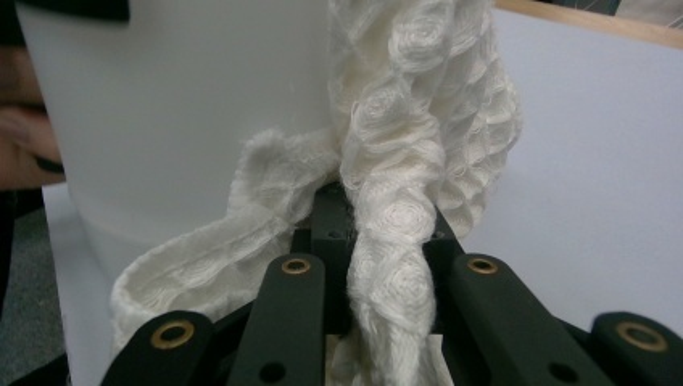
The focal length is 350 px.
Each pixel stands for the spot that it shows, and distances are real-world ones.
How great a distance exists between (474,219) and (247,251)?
0.09 metres

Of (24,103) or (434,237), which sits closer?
(434,237)

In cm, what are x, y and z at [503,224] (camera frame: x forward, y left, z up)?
(20.3, -9.4, -1.8)

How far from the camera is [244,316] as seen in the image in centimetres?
6.9

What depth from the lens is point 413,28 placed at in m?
0.08

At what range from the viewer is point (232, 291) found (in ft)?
0.32

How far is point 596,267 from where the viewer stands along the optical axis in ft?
0.58

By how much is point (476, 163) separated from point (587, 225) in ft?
0.40

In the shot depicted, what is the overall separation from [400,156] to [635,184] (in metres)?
0.21

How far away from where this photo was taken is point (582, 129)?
0.25m

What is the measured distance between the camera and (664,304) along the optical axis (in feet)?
0.53

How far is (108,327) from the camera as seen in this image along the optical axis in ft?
0.62

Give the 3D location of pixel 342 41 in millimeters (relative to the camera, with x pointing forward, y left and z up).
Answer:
(81, 0, 35)

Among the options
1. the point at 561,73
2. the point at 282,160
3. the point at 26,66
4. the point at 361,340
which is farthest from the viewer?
the point at 561,73

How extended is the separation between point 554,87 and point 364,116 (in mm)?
283

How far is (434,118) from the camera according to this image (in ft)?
0.29

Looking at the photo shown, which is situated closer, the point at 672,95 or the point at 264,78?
the point at 264,78

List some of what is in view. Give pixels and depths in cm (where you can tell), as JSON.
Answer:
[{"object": "container", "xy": [176, 103]}, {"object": "cloth", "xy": [427, 97], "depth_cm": 8.7}]
